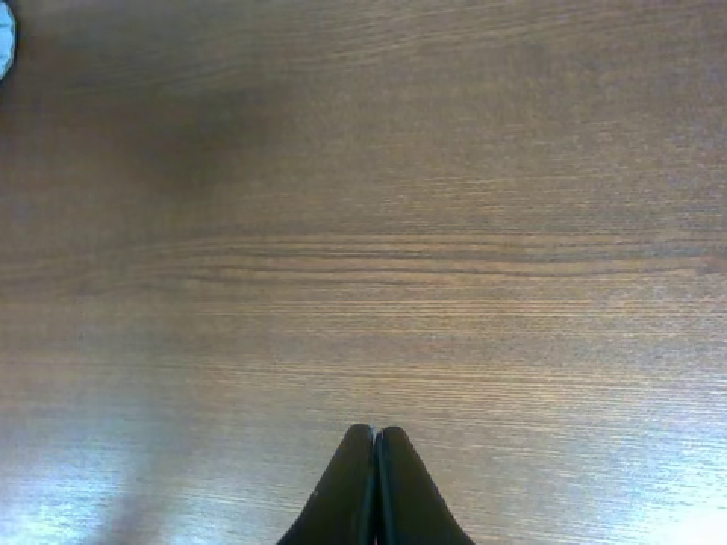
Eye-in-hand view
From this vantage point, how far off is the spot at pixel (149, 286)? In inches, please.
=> 16.5 inches.
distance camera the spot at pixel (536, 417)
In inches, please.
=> 12.9 inches.
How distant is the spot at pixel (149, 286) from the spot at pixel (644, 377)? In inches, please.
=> 15.1 inches.
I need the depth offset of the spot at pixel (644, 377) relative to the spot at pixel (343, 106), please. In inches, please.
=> -3.0 inches.
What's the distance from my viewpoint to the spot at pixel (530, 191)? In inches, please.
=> 13.4 inches.
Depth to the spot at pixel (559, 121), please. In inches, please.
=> 13.4 inches.
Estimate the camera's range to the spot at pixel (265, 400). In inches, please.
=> 15.0 inches.
